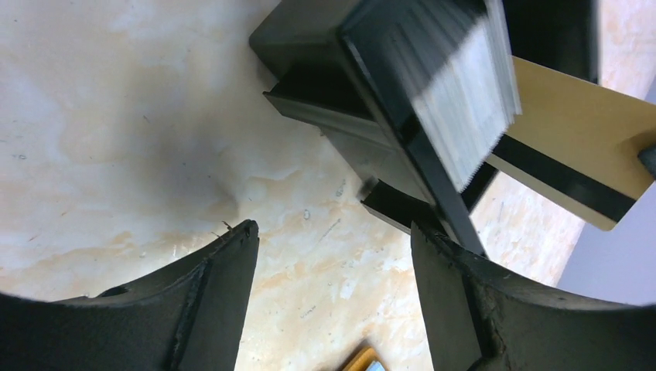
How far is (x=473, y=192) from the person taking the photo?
208mm

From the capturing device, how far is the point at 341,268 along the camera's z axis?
0.22 m

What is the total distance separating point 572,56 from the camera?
0.16 m

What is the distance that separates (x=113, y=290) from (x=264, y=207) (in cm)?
9.6

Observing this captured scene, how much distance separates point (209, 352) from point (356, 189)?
0.420ft

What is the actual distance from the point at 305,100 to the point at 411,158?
0.140 feet

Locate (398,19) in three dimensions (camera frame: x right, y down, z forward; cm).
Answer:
(1.7, -4.3, 8.6)

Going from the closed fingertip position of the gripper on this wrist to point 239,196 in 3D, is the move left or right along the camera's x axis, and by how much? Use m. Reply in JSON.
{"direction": "left", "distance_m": 0.044}

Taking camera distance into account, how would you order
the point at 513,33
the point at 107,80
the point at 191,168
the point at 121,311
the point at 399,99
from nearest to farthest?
the point at 121,311 < the point at 399,99 < the point at 107,80 < the point at 191,168 < the point at 513,33

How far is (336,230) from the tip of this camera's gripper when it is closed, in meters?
0.06

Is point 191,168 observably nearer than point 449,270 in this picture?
No

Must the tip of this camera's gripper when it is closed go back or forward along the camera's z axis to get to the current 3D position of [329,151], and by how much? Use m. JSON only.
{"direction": "forward", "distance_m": 0.032}

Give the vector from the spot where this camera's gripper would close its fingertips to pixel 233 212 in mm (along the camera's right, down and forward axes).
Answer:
(-47, -7, 8)

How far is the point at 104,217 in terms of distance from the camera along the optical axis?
12.4 cm

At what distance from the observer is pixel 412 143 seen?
0.10 metres

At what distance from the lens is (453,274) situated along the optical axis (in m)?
0.10

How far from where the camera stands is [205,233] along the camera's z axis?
0.15 metres

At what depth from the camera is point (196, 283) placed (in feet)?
0.27

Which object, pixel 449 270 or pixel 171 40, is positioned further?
pixel 171 40

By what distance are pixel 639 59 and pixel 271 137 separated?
0.59m

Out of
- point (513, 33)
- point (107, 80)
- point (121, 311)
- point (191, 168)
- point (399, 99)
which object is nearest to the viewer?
point (121, 311)

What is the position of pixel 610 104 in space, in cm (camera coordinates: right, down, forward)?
(10.8, -3.2, 12.9)

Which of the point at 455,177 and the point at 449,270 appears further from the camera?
the point at 455,177

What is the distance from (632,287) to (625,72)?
375mm

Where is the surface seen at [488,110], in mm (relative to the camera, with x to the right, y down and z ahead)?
(61, -30, 131)

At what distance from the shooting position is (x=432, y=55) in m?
0.10

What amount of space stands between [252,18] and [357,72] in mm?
77
